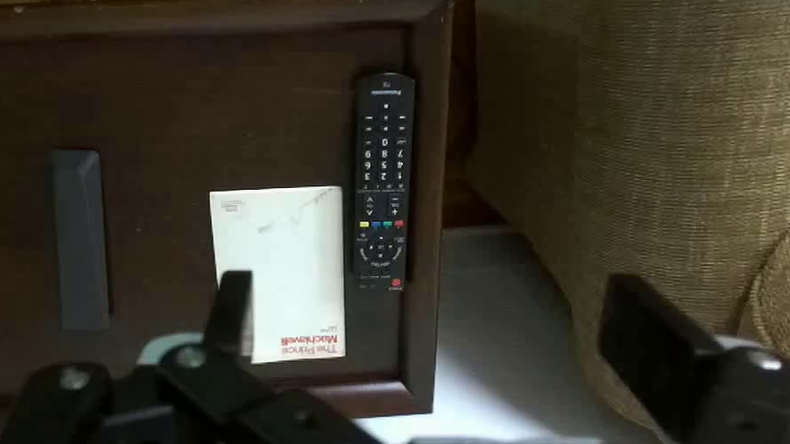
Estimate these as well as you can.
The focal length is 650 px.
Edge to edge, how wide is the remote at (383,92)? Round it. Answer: 5 centimeters
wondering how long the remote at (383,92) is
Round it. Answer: 21 centimeters
